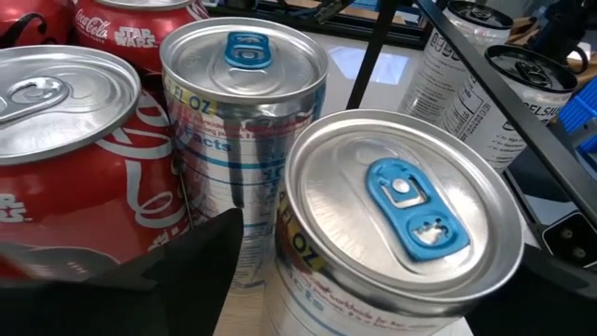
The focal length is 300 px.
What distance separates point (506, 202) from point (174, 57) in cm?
9.9

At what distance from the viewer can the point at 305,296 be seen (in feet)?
0.235

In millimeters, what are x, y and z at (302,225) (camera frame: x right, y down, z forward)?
(0, 11, 63)

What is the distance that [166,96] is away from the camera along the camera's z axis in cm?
9.1

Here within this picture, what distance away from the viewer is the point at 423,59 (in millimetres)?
275

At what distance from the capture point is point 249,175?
0.318 feet

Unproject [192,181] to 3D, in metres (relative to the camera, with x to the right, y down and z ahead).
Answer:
(-0.039, 0.004, 0.107)

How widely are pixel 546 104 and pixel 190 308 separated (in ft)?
0.680

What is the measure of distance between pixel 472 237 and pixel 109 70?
11.5 cm

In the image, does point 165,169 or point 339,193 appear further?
point 165,169

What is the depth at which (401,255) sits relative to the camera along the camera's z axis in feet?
0.207

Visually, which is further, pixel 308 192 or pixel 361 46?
pixel 361 46

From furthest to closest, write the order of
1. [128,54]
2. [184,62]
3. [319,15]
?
[319,15] > [128,54] > [184,62]

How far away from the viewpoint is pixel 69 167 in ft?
0.241

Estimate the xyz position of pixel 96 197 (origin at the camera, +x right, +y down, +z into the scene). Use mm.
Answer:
(-54, 7, 79)

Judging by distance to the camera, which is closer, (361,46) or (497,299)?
(497,299)

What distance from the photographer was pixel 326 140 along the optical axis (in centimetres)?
8.2

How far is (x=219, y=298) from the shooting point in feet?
0.285

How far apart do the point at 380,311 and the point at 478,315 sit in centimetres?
3.8

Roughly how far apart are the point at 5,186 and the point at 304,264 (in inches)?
2.83

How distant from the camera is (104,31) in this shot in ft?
0.448

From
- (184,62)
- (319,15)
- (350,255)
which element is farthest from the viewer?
(319,15)

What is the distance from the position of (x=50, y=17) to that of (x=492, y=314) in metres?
0.211
